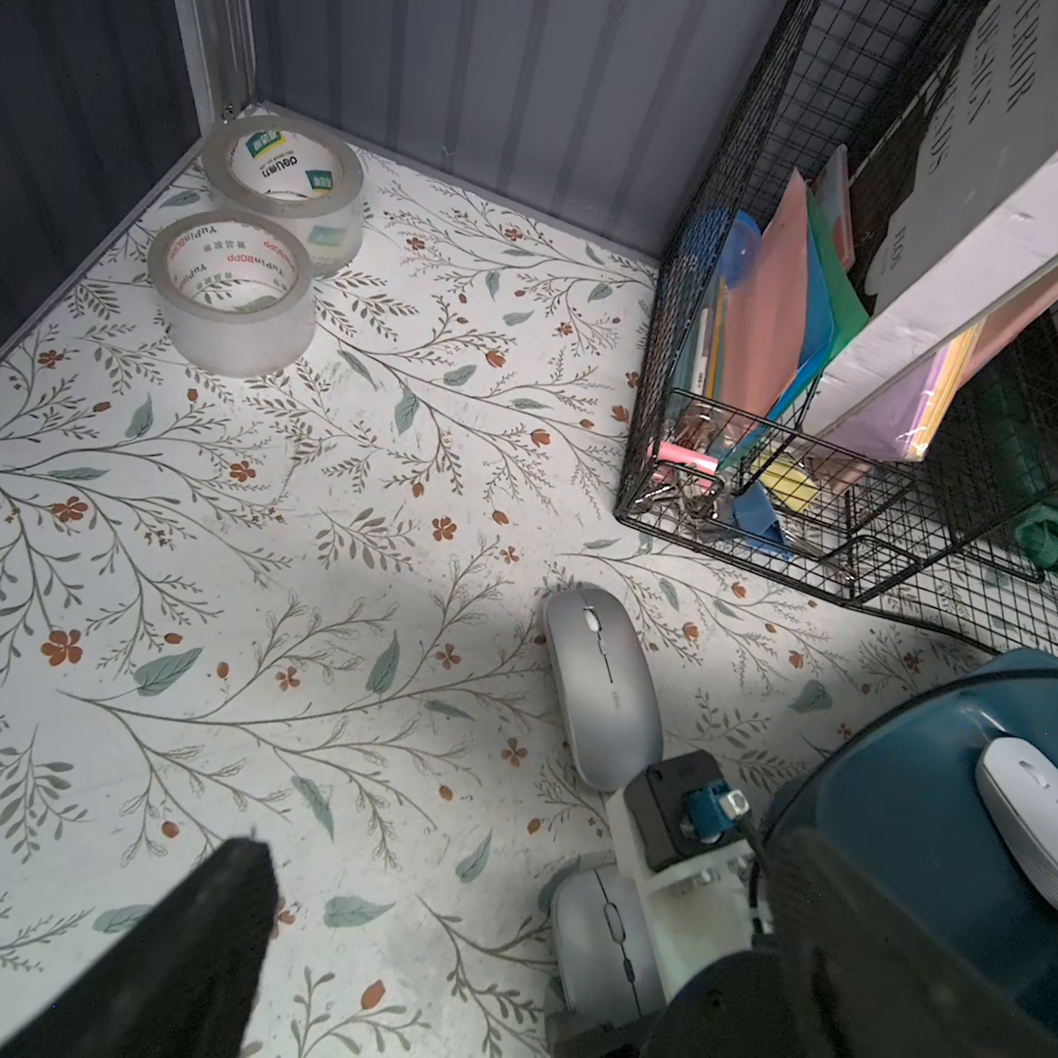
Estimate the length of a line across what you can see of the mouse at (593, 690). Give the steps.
Physical size ≈ 5.6 cm
Opposite edges: (559, 698), (652, 677)
Size in pixels = √((652 − 559)² + (698 − 677)²) = 95 px
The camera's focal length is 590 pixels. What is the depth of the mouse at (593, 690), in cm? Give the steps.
Depth = focal length × physical size ÷ size in pixels = 590 × 5.6 ÷ 95 = 34.8 cm
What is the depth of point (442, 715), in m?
0.328
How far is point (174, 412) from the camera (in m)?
0.374
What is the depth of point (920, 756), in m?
0.386
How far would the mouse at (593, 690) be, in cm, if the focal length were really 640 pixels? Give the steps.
Depth = focal length × physical size ÷ size in pixels = 640 × 5.6 ÷ 95 = 37.7 cm
